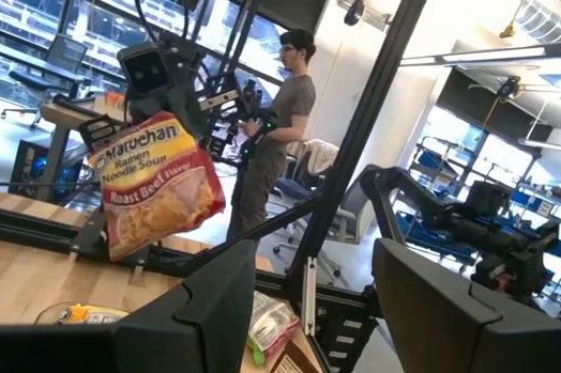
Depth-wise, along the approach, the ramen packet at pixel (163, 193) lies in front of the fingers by 19.0 cm.
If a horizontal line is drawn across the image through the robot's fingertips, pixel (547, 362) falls below it.
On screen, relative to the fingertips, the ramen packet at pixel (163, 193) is higher.
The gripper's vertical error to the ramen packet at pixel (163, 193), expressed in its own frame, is 4.7 cm down.
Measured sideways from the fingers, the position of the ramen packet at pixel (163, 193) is 12.1 cm to the left.
